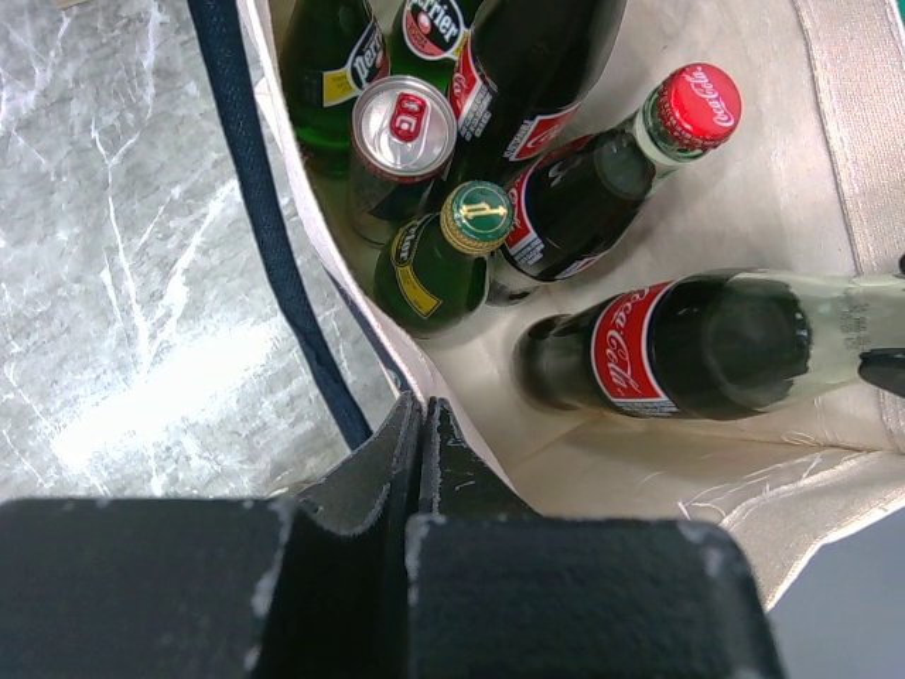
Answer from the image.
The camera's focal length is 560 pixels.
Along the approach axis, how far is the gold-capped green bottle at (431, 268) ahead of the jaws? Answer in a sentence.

The forward distance from the fingertips along the gripper's axis to the gold-capped green bottle at (431, 268) is 11.3 centimeters.

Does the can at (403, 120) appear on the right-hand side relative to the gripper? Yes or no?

no

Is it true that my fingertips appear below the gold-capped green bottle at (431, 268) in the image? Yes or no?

Yes.

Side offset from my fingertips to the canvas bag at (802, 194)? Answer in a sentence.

Centering the tool tip on the canvas bag at (802, 194) calls for a sideways translation of 13.8 centimeters right.

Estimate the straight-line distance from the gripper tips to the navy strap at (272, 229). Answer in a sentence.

The navy strap at (272, 229) sits 27.8 centimeters from the gripper's fingertips.

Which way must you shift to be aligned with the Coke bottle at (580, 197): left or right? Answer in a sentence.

Horizontally, the Coke bottle at (580, 197) is offset from the gripper to the right.

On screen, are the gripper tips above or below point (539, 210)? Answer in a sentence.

The gripper tips appear below point (539, 210) in the image.

